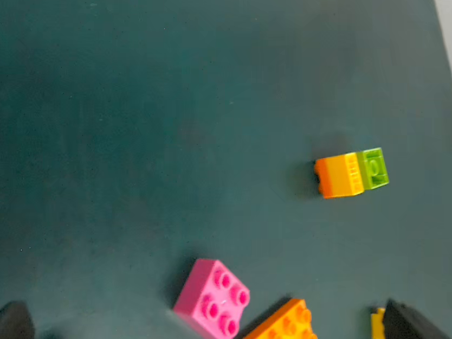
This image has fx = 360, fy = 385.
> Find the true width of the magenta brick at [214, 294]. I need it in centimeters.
Approximately 3.6 cm.
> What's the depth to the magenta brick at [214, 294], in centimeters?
Approximately 19.8 cm.
